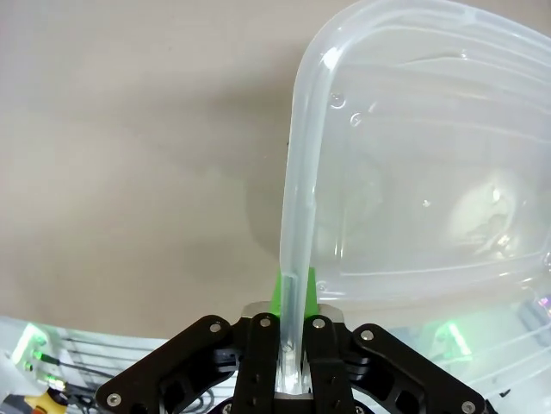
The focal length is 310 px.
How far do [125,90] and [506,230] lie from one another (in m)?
0.300

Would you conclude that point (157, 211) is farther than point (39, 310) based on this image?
No

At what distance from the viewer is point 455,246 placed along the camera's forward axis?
0.694ft

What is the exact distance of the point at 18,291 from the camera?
0.681ft

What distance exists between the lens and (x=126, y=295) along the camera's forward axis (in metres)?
0.214

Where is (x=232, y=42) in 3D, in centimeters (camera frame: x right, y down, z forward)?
(-2.4, -9.3, 15.5)

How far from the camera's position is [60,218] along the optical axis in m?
0.186

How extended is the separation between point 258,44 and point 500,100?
0.170 m

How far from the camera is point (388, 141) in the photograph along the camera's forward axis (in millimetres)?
177

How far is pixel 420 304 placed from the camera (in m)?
0.224

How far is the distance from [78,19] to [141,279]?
18.3 cm

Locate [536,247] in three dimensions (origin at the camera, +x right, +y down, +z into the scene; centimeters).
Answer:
(25.1, 3.5, 22.3)

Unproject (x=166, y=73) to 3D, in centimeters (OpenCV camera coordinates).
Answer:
(-6.2, -7.8, 15.8)

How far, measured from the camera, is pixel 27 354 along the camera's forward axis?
342 millimetres

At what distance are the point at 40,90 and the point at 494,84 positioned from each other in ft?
0.998

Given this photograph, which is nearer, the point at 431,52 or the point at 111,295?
the point at 431,52

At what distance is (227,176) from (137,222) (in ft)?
0.225

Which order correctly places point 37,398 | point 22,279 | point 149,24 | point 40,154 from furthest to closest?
1. point 37,398
2. point 22,279
3. point 40,154
4. point 149,24

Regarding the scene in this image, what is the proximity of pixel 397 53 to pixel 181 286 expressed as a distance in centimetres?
20.8

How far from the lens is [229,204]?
0.630ft

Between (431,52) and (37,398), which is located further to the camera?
(37,398)

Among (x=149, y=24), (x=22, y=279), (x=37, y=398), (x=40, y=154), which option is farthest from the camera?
(x=37, y=398)

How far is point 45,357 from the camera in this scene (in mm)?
370
